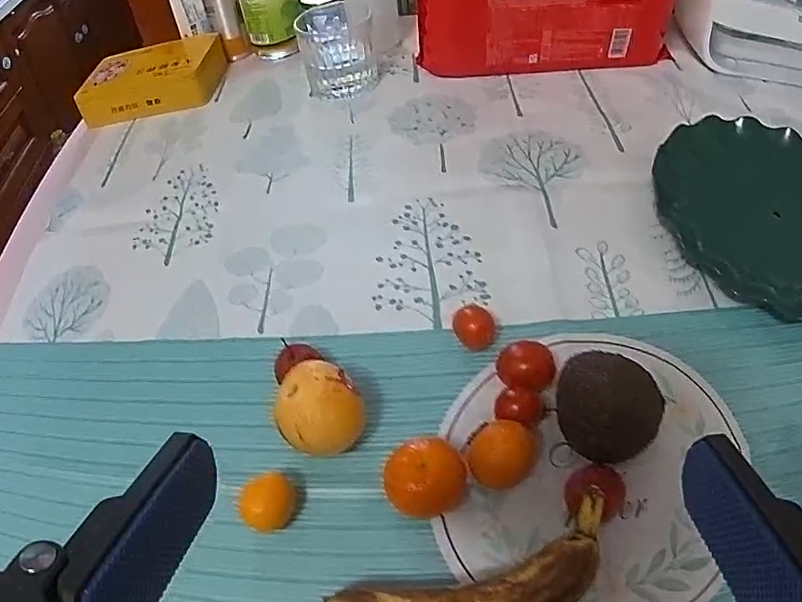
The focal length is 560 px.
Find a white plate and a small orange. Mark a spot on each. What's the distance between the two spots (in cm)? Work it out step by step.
White plate: at (660, 573), depth ~ 27.0 cm
Small orange: at (423, 479), depth ~ 28.4 cm
Difference across the image ~ 14.8 cm
Depth difference = 28.4 - 27.0 = 1.4 cm
Total distance = sqrt(difference across the image**2 + depth difference**2) = sqrt(14.8**2 + 1.4**2) = 14.9 cm
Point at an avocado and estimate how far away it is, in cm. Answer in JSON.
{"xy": [609, 401], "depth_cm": 29.2}
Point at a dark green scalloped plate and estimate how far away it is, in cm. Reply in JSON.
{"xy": [761, 208], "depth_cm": 43.1}
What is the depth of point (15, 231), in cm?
47.8
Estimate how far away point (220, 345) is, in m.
0.381
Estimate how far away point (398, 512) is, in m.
0.305
